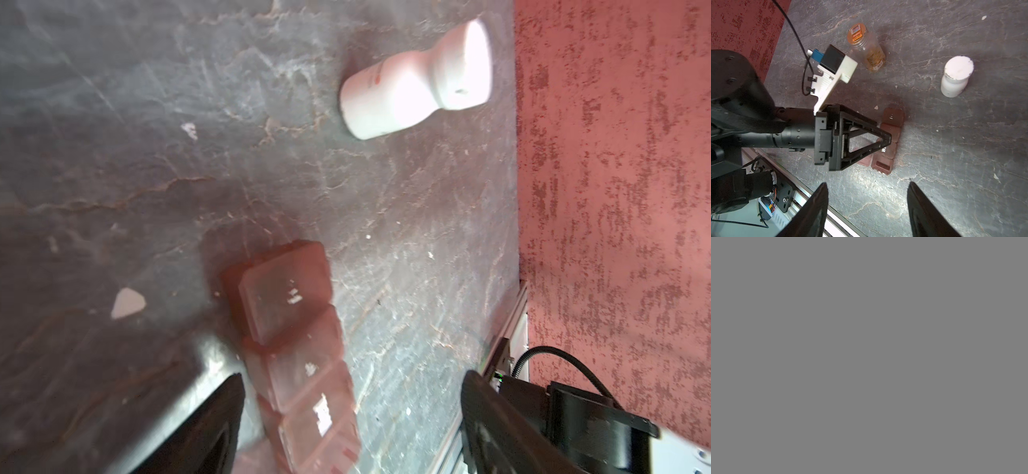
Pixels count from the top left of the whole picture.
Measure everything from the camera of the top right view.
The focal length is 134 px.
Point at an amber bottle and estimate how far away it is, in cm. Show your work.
Location: (867, 46)
Edges: (856, 54), (877, 39)
Size in the image = √((877 - 856)² + (54 - 39)²) = 26 px
Physical size ≈ 4.7 cm
Distance from the camera = focal length × physical size / size in the image = 134 × 4.7 / 26 = 24.2 cm
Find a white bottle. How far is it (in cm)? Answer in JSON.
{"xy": [955, 78], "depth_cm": 17.3}
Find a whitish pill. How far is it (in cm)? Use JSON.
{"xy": [876, 107], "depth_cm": 29.8}
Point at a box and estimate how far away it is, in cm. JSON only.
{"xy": [893, 118], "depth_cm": 25.2}
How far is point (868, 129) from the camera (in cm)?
17.7
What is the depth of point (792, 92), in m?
0.442
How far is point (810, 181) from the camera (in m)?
0.345
